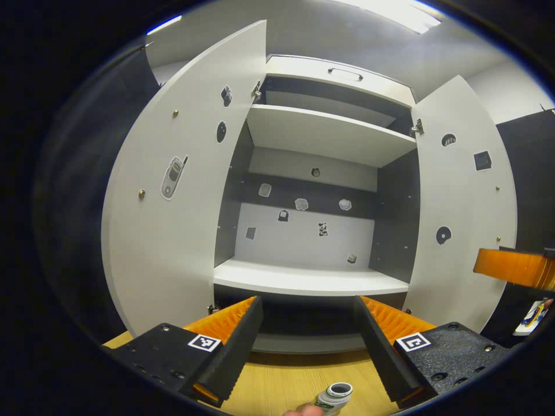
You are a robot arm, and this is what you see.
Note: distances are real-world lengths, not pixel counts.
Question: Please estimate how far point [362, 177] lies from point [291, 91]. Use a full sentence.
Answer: The distance of point [362, 177] from point [291, 91] is about 43.8 centimetres.

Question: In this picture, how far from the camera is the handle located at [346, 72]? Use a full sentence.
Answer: Measured from the camera, the handle located at [346, 72] is 42.1 centimetres away.

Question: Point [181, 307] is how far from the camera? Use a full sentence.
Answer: Relative to the camera, point [181, 307] sits at a depth of 21.1 centimetres.

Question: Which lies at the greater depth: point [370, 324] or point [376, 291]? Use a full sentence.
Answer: Checking point [370, 324] against point [376, 291], the farther from the camera turns out to be point [376, 291].

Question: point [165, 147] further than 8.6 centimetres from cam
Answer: Yes.

